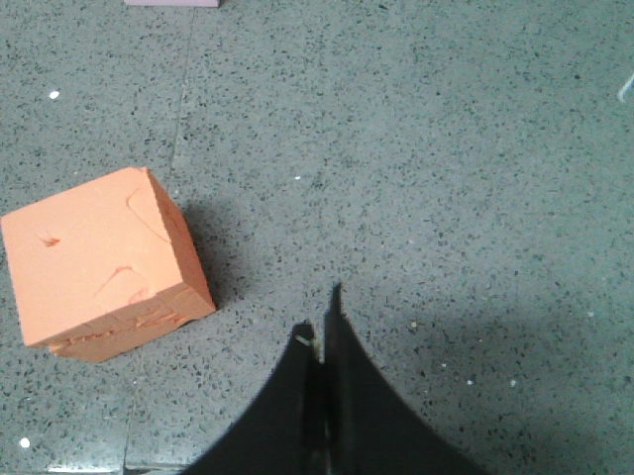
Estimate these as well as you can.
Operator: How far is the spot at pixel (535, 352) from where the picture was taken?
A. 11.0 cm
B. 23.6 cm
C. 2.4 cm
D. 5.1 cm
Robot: B.
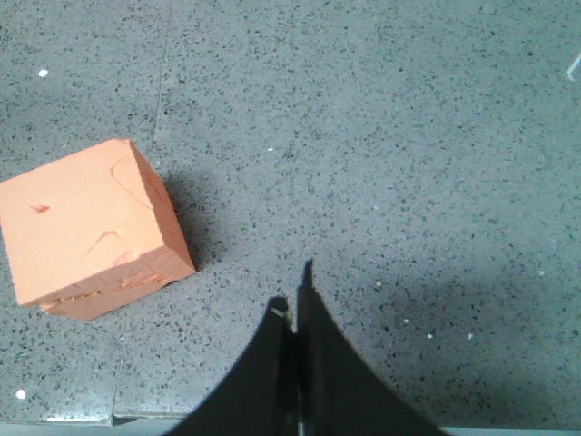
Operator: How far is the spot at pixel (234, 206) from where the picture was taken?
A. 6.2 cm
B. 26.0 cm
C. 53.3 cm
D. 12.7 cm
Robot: B.
